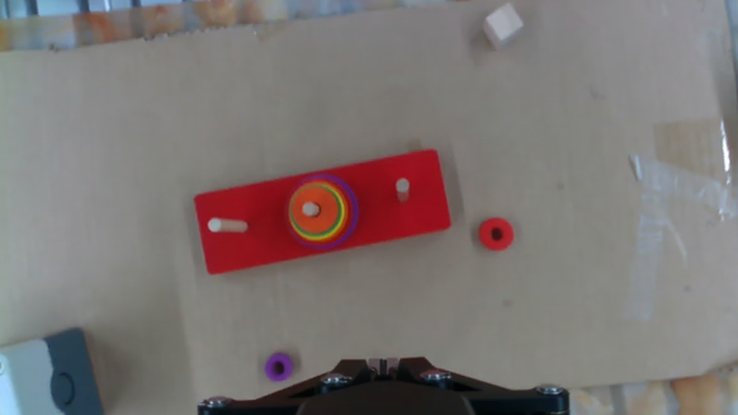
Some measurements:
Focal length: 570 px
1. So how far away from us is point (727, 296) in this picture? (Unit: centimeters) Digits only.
41.2
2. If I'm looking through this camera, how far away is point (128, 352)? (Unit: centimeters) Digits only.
43.0
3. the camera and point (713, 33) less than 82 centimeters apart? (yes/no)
Yes
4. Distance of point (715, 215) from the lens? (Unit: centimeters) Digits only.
41.4
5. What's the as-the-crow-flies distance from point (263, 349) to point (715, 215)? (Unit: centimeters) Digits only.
34.8
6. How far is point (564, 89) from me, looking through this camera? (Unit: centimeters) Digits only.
42.4
